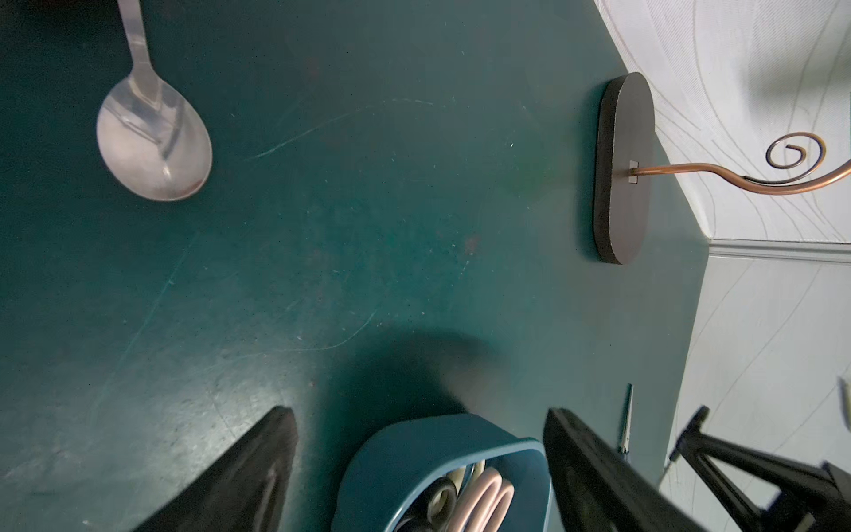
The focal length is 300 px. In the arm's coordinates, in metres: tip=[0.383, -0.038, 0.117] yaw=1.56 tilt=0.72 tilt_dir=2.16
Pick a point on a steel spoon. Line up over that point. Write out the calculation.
Steel spoon: at (155, 146)
Spot straight below the gripper: (319, 335)
Gap right in the image ~ -0.067 m
Gap up in the image ~ 0.090 m
Image right, in the arm's axes = (cos(yaw), sin(yaw)) = (cos(1.56), sin(1.56)) = (0.011, 1.000)
Image up, in the arm's axes = (-sin(yaw), cos(yaw)) = (-1.000, 0.011)
Move = gap right * image right + gap up * image up = -0.067 * (0.011, 1.000) + 0.090 * (-1.000, 0.011) = (-0.091, -0.066) m
New position = tip + move = (0.383, -0.038) + (-0.091, -0.066) = (0.292, -0.104) m
Length of the move = sqrt((-0.091)**2 + (-0.066)**2) = 0.112 m
Lined up to begin with (within 0.02 m)? 0.112 >= 0.02, so no
